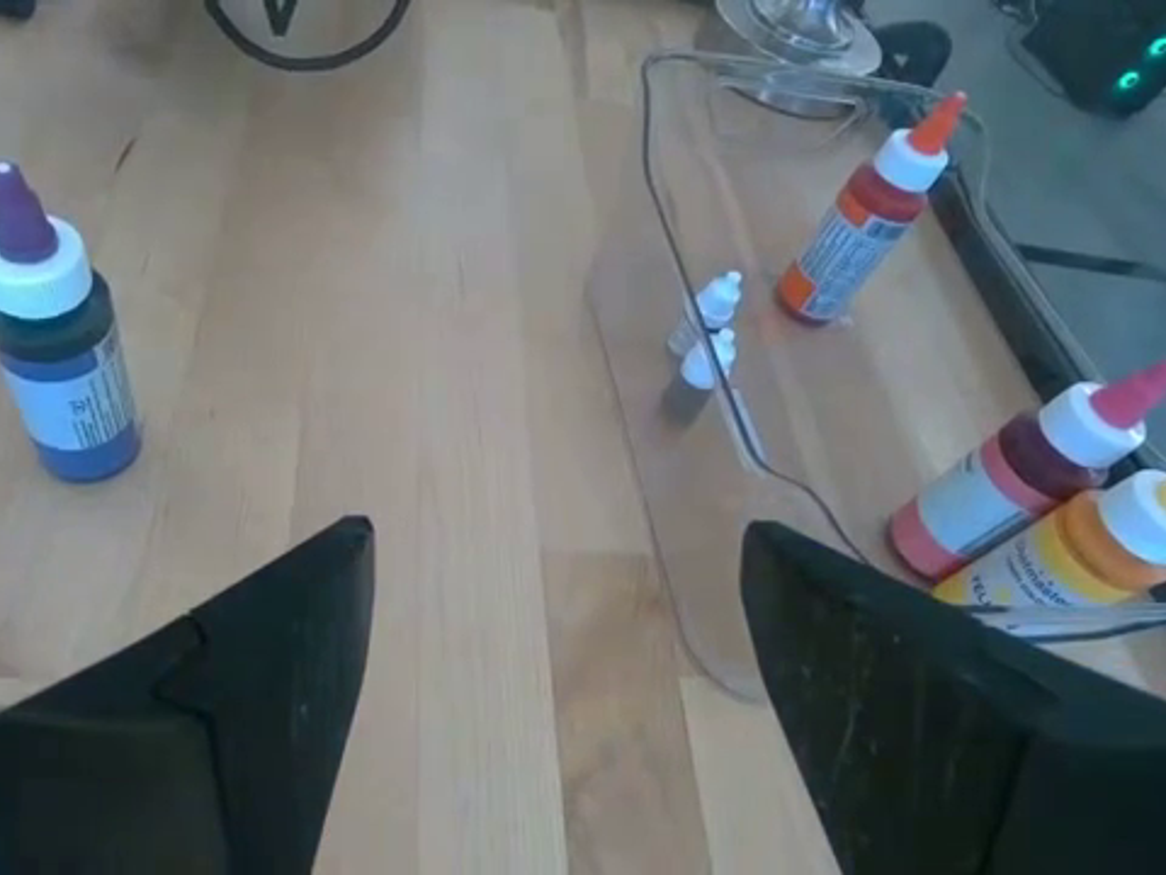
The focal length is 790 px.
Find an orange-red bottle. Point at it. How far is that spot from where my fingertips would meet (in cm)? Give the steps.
Where the fingertips would meet: pixel (560, 571), depth ≈ 10.9 cm
Orange-red bottle: pixel (883, 198), depth ≈ 33.2 cm
Ahead = object depth - fingertip depth = 33.2 - 10.9 = 22.3 cm
Right of the fingertips ≈ 15.9 cm
Down from the fingertips ≈ -12.0 cm
Distance = √(ahead² + right² + down²) = √(22.3² + 15.9² + (-12.0)²) = 29.9 cm
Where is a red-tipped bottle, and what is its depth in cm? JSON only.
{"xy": [1055, 448], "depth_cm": 26.4}
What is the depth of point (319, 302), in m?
0.341
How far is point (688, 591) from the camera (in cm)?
29.5
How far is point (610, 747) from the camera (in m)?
0.255
